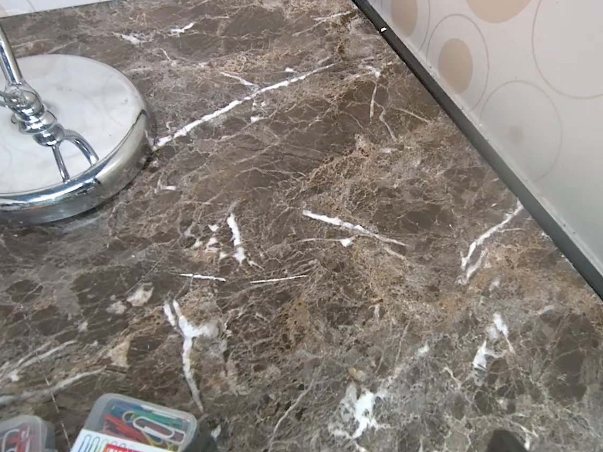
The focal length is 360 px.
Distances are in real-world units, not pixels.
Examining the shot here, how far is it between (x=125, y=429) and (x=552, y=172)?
1.341ft

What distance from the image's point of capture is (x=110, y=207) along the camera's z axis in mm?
288

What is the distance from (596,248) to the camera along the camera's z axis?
31.8 centimetres

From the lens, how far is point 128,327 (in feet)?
0.796

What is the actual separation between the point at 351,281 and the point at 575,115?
10.18 inches

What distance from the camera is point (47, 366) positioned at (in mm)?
231

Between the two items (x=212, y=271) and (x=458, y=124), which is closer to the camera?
(x=212, y=271)

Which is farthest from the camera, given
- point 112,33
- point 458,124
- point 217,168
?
point 112,33

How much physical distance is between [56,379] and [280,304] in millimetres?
134

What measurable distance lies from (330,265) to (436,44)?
332 millimetres

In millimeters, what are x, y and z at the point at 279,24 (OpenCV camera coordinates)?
(-19, -203, 410)

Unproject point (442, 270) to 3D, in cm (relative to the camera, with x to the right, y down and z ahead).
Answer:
(11.0, 3.3, 26.3)

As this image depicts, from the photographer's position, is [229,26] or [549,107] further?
[229,26]

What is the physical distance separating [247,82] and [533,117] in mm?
289

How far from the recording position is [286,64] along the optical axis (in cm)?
37.7

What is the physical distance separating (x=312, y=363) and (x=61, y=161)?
0.220 meters

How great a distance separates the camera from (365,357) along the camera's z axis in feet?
0.757

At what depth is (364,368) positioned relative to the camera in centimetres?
22.7

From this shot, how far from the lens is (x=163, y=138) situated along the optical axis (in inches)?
12.70

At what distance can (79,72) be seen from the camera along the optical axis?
1.062 ft

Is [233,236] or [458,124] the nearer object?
[233,236]

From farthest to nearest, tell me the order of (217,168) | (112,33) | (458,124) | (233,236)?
(112,33) → (458,124) → (217,168) → (233,236)

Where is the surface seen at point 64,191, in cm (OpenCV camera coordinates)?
(-15.7, -2.0, 27.2)
